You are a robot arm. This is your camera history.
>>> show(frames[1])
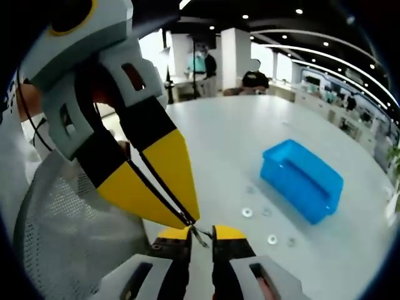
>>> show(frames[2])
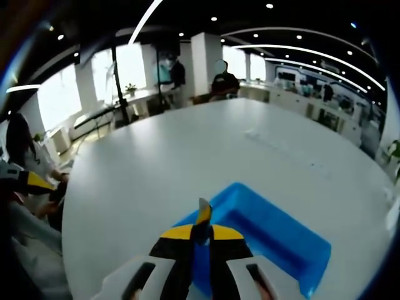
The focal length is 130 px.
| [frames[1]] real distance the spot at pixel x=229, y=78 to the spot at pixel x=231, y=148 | 3962 mm |
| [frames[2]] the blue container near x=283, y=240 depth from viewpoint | 122 mm |
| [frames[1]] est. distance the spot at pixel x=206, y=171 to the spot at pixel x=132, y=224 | 171 mm |
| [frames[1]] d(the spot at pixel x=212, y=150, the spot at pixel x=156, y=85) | 264 mm |
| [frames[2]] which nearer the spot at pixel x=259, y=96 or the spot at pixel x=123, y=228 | the spot at pixel x=123, y=228 |
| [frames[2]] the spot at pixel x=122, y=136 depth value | 459 mm |
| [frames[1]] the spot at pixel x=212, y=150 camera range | 319 mm |
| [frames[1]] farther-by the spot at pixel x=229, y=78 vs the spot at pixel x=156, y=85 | 3327 mm |
